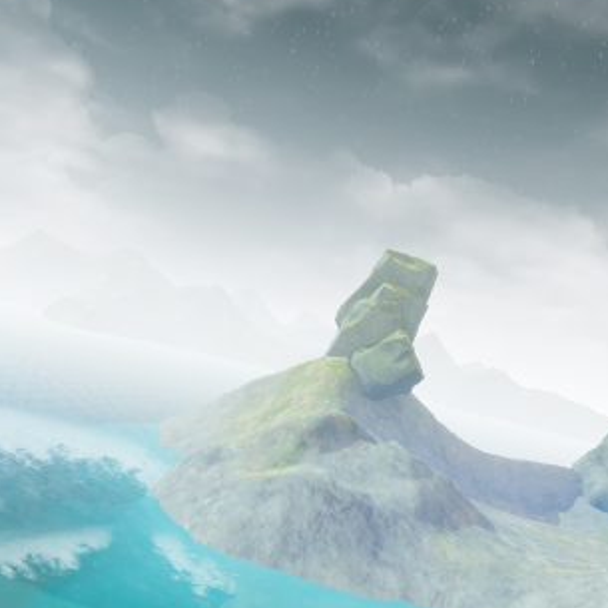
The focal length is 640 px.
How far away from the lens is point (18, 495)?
61410 millimetres

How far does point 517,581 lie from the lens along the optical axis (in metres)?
41.5

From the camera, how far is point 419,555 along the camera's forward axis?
144 feet

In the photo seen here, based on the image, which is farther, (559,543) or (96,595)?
(559,543)

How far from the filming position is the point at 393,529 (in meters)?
45.0

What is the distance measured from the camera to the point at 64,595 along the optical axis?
37763 millimetres

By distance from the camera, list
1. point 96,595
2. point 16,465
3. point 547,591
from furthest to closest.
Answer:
point 16,465
point 547,591
point 96,595

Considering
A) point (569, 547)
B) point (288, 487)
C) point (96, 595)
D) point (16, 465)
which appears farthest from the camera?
point (16, 465)

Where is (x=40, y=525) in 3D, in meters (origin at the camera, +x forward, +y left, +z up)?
(51.26, 20.28, -16.30)

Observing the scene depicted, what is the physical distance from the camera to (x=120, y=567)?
133 feet

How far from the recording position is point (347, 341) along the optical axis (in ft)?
239

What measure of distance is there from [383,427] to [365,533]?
75.6ft

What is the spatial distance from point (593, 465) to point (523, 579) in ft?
85.9

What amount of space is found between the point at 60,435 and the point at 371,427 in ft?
119

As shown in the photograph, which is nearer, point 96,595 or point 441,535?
point 96,595

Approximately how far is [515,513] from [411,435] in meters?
11.0

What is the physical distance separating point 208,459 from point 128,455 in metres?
19.7

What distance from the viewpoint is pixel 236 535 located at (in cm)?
4189

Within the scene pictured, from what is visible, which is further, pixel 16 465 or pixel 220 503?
pixel 16 465

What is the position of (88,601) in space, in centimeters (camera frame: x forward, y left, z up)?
(3725, 1183, -1558)

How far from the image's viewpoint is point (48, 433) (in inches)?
2969

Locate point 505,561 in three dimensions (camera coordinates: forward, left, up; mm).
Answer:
(43726, -12235, -15325)

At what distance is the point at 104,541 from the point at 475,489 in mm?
34988
